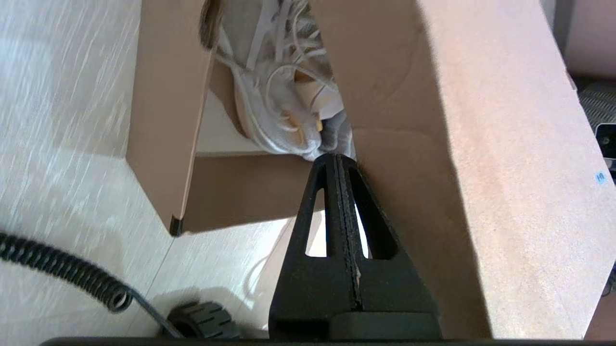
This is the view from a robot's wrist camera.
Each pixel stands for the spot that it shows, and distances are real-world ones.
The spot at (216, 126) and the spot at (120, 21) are 0.113 metres apart.
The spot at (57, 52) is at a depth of 0.232 metres.
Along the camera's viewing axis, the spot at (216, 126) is 0.307 metres out.
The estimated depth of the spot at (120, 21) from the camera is 0.249 metres.
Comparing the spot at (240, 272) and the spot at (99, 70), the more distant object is the spot at (240, 272).
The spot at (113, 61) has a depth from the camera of 0.260 metres.
